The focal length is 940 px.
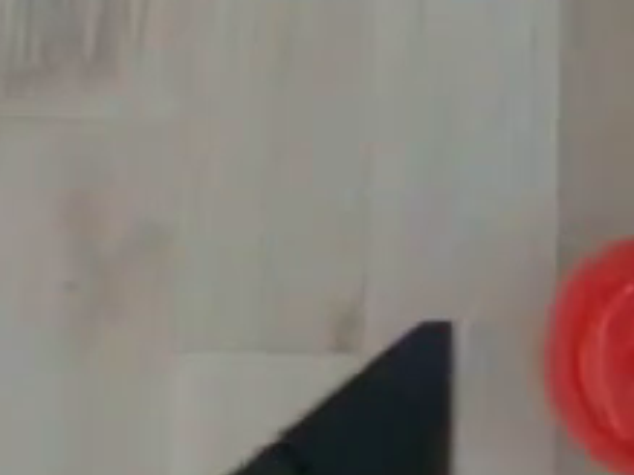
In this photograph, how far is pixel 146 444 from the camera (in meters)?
0.250

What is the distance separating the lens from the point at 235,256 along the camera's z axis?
0.799 ft

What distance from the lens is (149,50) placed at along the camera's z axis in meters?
0.246

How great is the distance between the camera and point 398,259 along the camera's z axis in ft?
0.773

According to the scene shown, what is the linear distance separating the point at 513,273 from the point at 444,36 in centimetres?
6.2

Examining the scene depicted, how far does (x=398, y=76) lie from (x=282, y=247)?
0.052m

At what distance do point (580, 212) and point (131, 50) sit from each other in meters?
0.120

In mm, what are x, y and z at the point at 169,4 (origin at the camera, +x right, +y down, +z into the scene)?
(-35, -59, 245)

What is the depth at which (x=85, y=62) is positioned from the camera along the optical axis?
0.819 ft

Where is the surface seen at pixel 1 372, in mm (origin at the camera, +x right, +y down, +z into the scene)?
(-77, 34, 257)

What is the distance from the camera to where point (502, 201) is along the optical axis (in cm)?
23.0

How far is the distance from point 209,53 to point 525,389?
115mm

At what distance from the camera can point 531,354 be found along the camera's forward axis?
230 mm

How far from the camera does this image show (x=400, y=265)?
23.6cm

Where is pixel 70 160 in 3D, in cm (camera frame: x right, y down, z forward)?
(-6.0, -2.0, 25.1)

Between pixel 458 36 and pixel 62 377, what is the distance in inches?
5.18

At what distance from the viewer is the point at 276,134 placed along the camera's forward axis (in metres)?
0.240
